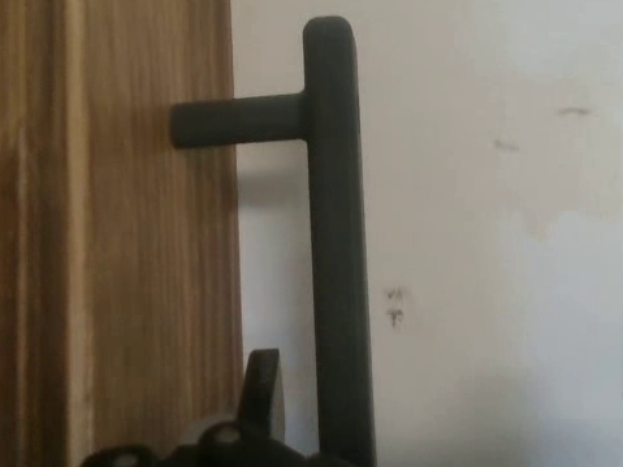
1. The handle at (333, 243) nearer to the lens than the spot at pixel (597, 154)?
yep
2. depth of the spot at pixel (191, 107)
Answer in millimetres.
approx. 233 millimetres
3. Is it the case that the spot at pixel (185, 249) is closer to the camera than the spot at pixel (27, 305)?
nope
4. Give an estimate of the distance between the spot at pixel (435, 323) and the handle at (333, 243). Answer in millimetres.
approx. 77 millimetres
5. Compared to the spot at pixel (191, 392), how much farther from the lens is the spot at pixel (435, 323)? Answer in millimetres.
approx. 42 millimetres
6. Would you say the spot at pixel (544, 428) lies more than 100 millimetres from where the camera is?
yep
